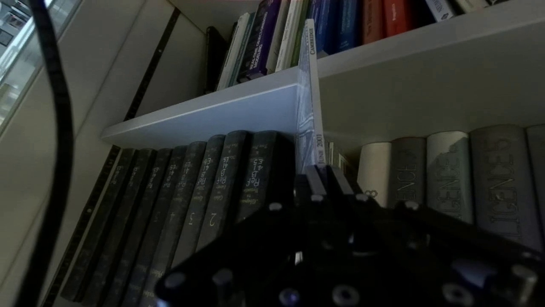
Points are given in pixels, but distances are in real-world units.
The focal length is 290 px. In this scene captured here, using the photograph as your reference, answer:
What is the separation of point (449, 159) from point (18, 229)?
2.084ft

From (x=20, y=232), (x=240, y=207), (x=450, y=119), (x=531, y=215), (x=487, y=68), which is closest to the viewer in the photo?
(x=487, y=68)

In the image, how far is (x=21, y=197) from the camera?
0.489 m

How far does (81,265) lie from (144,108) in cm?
33.2

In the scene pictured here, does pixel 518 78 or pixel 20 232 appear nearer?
pixel 518 78

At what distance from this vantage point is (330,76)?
0.264 m

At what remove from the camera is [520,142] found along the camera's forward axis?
265 millimetres

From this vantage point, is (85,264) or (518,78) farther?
(85,264)

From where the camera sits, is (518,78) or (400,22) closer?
(518,78)

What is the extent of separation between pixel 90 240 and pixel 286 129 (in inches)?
16.54

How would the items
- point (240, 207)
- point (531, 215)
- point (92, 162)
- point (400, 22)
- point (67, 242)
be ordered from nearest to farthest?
point (531, 215), point (240, 207), point (400, 22), point (67, 242), point (92, 162)

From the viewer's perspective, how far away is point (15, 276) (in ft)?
1.552

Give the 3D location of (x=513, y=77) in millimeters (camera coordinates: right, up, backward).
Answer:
(185, 57, -220)

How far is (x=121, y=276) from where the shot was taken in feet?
1.509

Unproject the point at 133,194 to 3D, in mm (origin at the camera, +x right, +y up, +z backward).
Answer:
(-244, -76, -529)

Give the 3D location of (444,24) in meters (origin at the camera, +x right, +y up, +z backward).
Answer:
(0.129, 0.094, -0.214)

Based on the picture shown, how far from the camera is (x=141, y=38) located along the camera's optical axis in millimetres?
667

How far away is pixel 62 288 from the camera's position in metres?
0.507

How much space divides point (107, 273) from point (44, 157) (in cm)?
23.5

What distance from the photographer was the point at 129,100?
63.3 centimetres

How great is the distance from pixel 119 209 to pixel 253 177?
1.007 ft

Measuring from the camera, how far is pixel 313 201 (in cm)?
12.3

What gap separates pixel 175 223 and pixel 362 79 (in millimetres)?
324
